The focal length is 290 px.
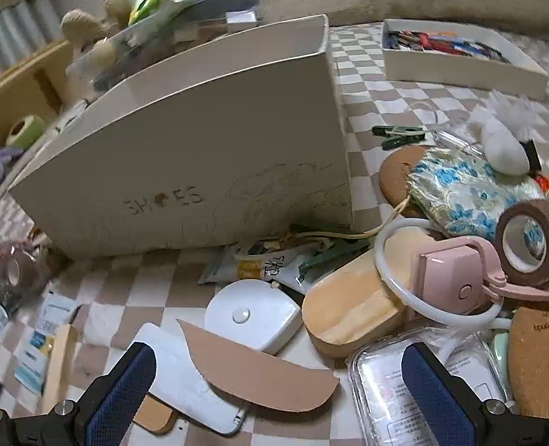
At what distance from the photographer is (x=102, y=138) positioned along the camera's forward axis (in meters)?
0.15

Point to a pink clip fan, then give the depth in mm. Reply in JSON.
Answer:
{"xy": [452, 281], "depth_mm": 114}

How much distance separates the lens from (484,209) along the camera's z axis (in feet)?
0.46

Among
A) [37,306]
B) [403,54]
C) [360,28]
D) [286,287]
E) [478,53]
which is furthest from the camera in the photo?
[360,28]

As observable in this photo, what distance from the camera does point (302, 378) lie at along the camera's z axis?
0.397ft

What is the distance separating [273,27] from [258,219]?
10.71 inches

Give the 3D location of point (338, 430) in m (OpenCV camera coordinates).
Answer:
(0.030, 0.096, 0.108)

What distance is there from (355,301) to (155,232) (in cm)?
15.5

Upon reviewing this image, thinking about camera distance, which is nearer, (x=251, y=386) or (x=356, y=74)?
(x=251, y=386)

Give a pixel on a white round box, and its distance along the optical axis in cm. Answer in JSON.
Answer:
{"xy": [252, 314], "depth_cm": 15.7}

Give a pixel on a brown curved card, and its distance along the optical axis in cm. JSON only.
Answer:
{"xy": [259, 375], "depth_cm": 12.3}

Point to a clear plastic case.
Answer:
(410,403)

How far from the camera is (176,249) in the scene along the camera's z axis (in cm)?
22.9

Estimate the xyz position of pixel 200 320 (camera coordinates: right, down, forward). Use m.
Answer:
(-0.049, 0.063, 0.179)

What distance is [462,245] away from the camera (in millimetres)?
123

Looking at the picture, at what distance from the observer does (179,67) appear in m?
0.35

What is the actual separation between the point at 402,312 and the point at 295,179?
3.51 inches

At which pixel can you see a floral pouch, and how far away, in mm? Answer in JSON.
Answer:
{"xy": [466, 192], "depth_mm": 149}

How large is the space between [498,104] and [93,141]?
293 millimetres

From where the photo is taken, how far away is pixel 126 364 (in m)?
0.08

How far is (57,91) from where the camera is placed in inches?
35.64

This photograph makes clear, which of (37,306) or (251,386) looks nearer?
(251,386)

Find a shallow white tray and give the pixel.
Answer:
(462, 55)
